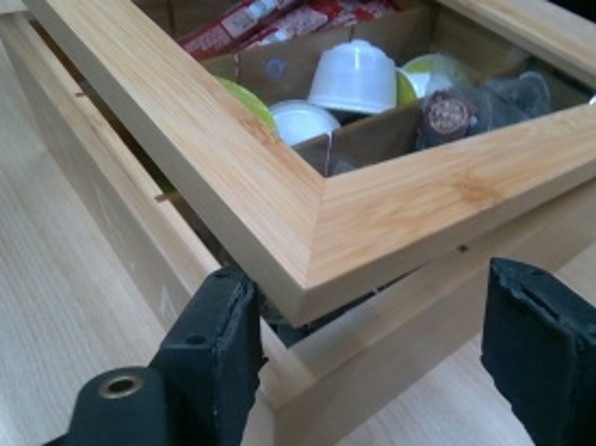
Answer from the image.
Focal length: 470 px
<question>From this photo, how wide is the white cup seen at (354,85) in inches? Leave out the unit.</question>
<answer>1.5</answer>
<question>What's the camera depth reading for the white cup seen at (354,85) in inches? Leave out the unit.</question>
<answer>8.8</answer>
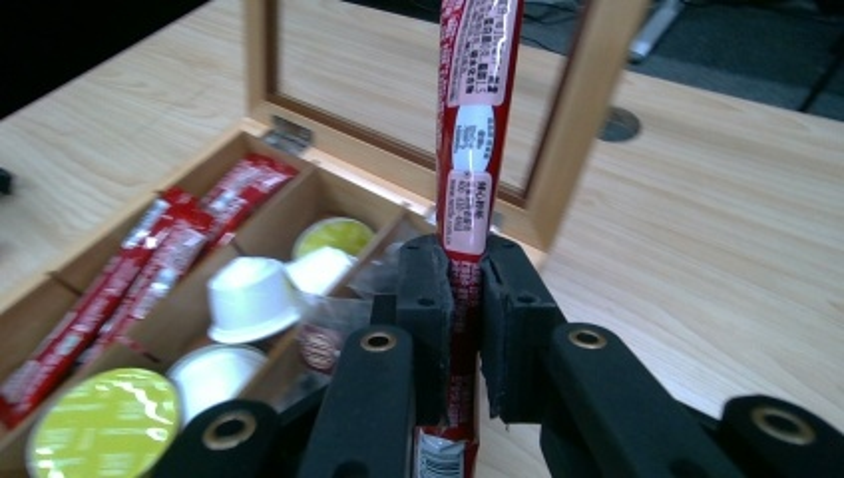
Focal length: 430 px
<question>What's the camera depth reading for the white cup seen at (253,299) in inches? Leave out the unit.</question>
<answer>8.5</answer>
